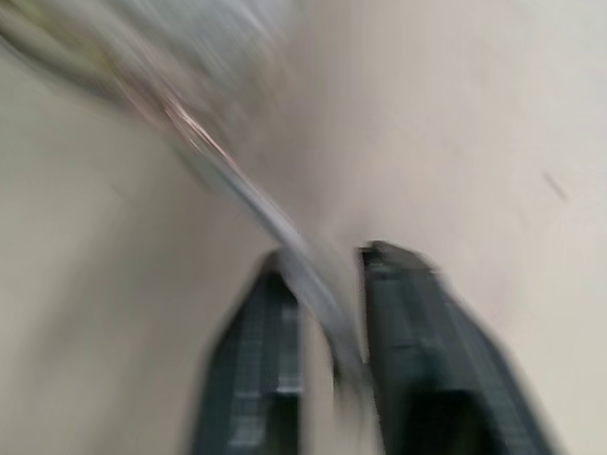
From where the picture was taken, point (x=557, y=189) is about 131 mm away.
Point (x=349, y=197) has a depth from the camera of 112 mm.
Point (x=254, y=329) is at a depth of 69 mm.
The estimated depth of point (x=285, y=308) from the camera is 73 mm.
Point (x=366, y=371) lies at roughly 82 mm from the camera.
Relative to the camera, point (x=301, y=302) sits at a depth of 75 mm.
